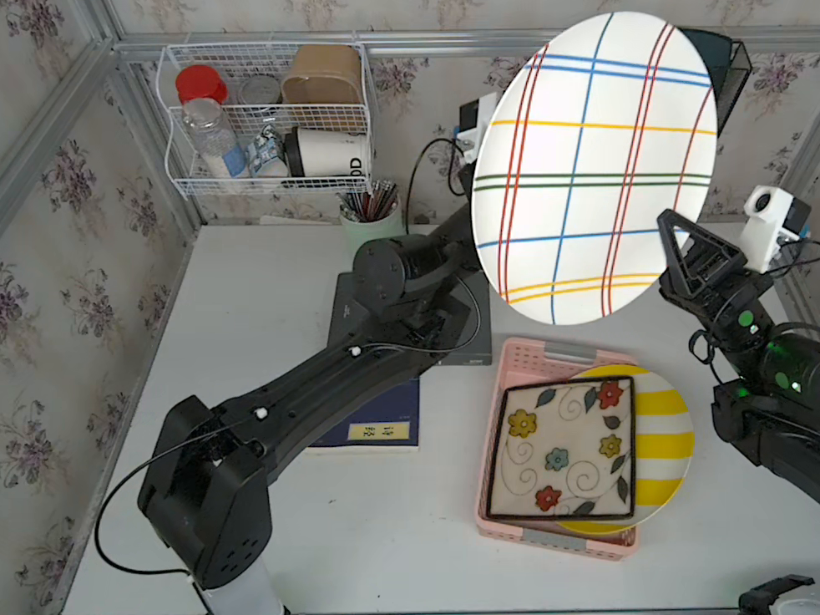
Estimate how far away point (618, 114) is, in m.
0.493
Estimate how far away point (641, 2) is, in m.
0.960
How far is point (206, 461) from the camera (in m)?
0.507
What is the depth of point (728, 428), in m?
0.607
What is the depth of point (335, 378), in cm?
51.1
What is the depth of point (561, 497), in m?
0.829
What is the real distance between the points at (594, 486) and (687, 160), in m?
0.477
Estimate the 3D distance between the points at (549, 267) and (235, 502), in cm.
29.4
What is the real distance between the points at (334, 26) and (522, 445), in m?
0.717
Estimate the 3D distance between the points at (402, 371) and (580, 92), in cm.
28.4
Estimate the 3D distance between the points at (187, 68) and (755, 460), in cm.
94.2
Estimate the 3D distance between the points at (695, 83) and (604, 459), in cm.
52.9
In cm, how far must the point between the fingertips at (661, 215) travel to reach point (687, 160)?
5.3
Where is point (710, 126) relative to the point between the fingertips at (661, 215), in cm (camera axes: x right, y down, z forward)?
3.2, -7.4, -3.0
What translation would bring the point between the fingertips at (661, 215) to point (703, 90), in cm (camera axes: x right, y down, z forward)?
2.0, -10.0, -4.7
